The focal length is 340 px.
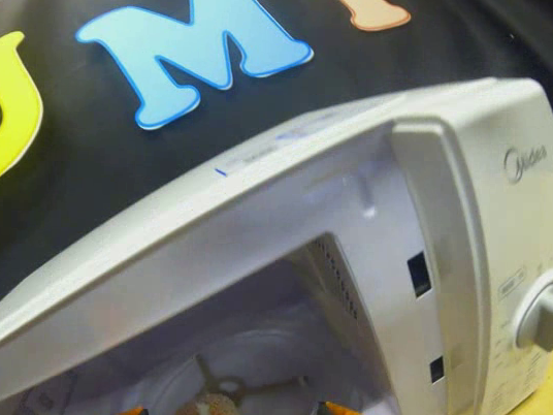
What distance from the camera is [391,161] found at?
12.3cm

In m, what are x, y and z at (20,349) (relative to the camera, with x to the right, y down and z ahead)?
(-0.111, 0.065, 0.099)

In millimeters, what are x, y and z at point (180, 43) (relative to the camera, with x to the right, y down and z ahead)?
(-149, -334, 498)

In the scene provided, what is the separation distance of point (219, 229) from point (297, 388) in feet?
0.677

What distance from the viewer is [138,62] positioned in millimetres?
482

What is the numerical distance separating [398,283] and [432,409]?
125 millimetres

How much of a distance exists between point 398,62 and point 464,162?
1.998 ft

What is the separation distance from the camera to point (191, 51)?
503 mm

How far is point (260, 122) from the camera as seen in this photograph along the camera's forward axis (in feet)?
1.761

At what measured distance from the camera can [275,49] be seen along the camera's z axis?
535 millimetres

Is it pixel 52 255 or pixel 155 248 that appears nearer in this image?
pixel 155 248

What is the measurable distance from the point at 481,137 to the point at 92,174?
525 millimetres

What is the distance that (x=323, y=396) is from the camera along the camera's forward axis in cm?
21.8

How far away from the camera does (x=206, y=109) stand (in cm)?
51.5

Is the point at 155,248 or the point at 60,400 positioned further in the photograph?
the point at 60,400

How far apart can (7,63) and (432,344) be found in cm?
73.5

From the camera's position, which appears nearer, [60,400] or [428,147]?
[428,147]

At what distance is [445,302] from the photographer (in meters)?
0.136

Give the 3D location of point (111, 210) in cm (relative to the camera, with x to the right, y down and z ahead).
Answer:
(-26.3, -0.4, 49.0)

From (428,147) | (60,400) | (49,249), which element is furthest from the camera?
(49,249)

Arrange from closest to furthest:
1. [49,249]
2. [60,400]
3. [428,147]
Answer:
[428,147], [60,400], [49,249]

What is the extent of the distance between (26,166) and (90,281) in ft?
1.636

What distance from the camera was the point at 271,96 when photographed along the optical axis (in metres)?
0.538
